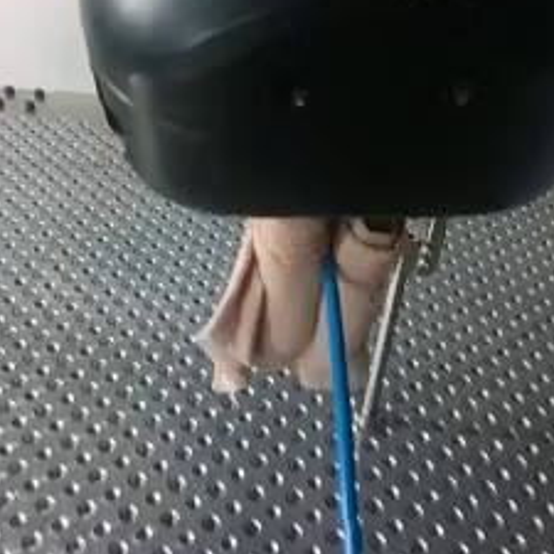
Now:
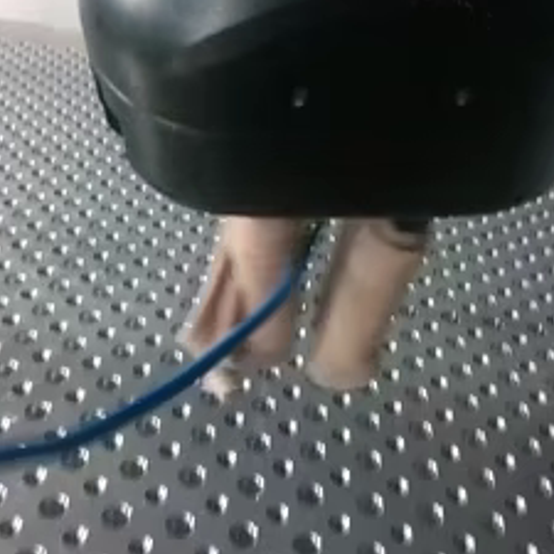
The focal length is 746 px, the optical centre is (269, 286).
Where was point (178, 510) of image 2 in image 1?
out of view
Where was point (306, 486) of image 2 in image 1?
out of view
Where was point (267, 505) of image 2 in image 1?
out of view
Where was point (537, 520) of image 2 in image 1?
out of view
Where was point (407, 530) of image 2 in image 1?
out of view
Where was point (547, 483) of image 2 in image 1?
out of view
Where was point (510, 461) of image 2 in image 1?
out of view
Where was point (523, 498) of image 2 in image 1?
out of view
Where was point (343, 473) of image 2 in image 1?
out of view
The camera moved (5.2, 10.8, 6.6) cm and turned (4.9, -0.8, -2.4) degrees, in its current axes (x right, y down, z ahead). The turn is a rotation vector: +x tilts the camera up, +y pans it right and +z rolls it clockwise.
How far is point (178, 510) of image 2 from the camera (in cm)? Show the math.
Same point in image 1: out of view, so can't triangulate
Depth ≈ 24.5 cm
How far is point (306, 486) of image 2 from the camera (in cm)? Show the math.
Same point in image 1: out of view, so can't triangulate
Depth ≈ 25.8 cm
